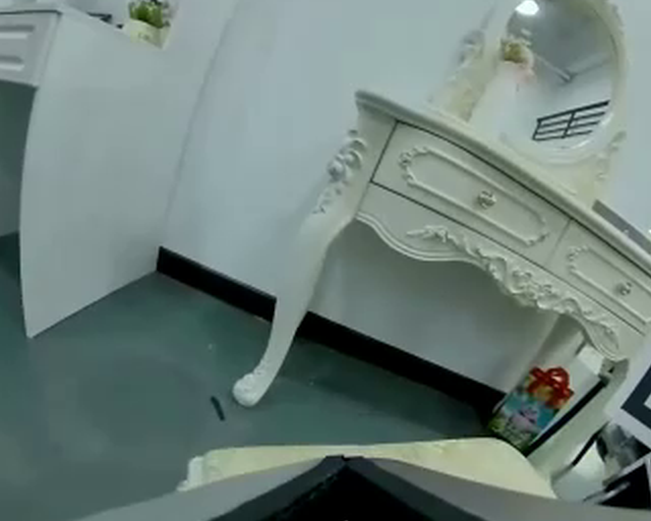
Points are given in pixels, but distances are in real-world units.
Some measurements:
Going straight from the spot at pixel (393, 112) to the spot at pixel (255, 481) covers 57.2 cm.
Of the spot at pixel (399, 416) and the spot at pixel (255, 481), the one with the larger depth is the spot at pixel (399, 416).
The spot at pixel (393, 112) is at a depth of 52.3 cm.
Of the spot at pixel (552, 247) and the spot at pixel (336, 424), the more distant from the viewpoint is the spot at pixel (336, 424).
Measured from the camera, the spot at pixel (546, 373) is 84.2 cm away.
